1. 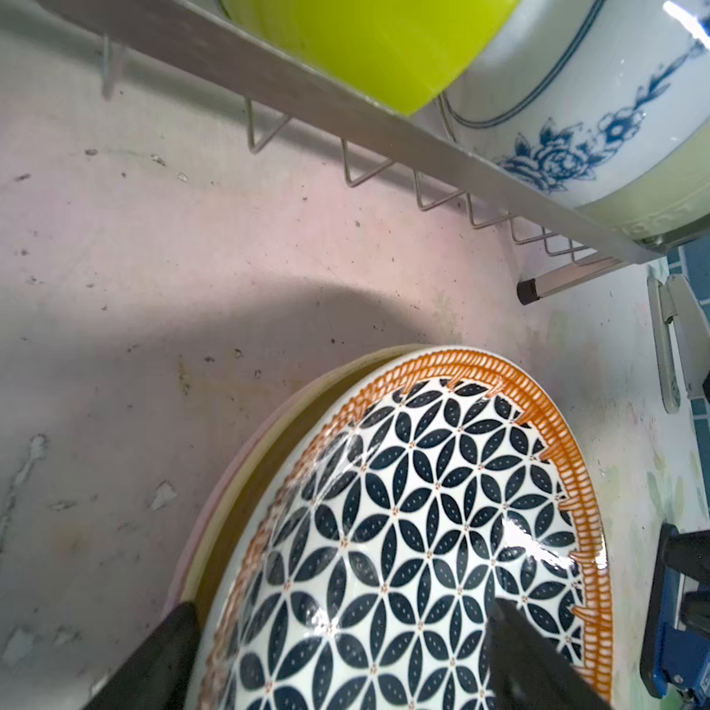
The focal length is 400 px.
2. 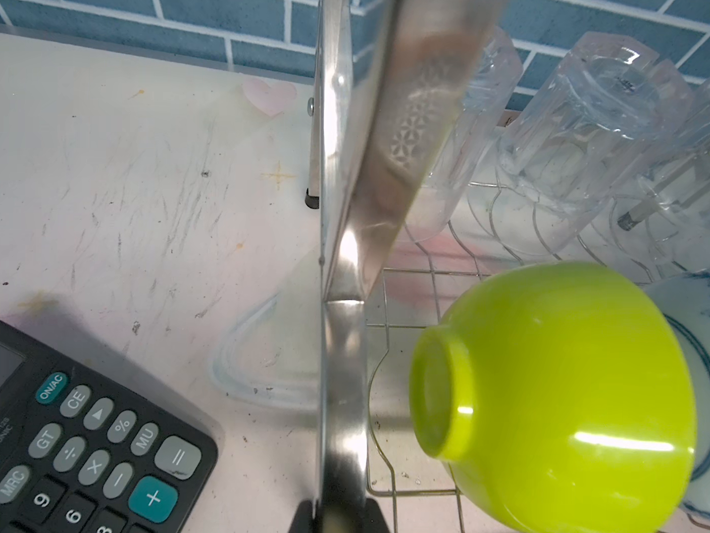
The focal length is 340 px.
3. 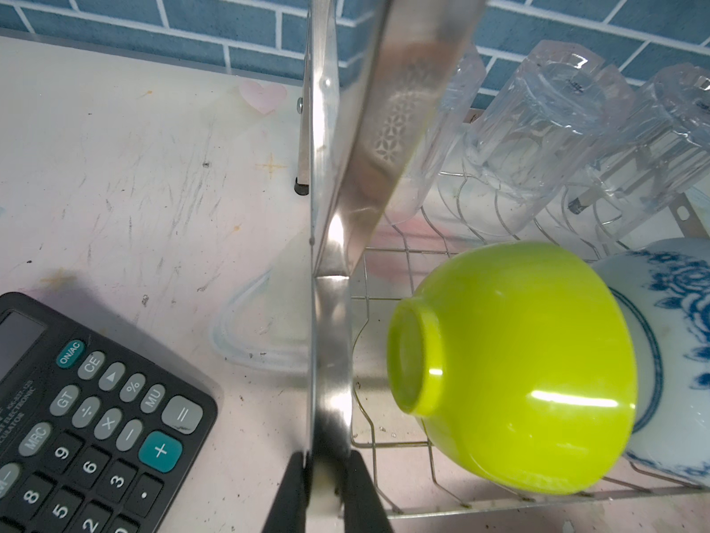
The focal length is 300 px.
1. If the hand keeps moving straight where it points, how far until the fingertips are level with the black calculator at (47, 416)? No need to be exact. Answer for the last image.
Looks like 67 mm.
